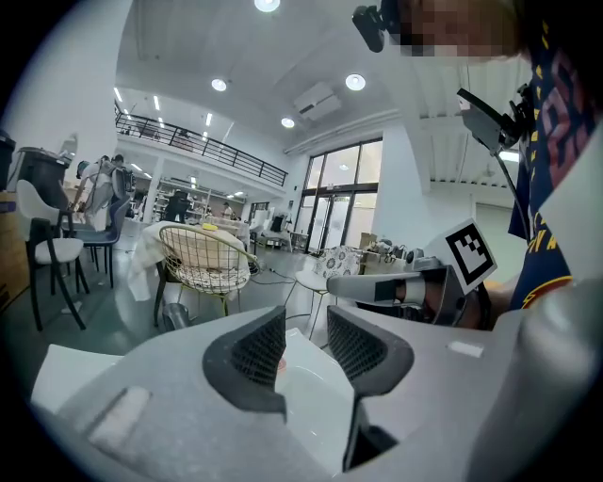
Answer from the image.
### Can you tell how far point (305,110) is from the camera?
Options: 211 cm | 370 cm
370 cm

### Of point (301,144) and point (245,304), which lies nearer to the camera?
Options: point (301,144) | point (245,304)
point (245,304)

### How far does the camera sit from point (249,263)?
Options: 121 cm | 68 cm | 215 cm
215 cm

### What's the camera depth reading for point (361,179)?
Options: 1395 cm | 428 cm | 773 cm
428 cm

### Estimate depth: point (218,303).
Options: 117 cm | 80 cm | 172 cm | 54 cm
117 cm

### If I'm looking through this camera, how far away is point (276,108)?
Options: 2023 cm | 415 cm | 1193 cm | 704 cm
415 cm

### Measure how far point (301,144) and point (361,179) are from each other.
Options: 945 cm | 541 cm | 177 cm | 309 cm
309 cm

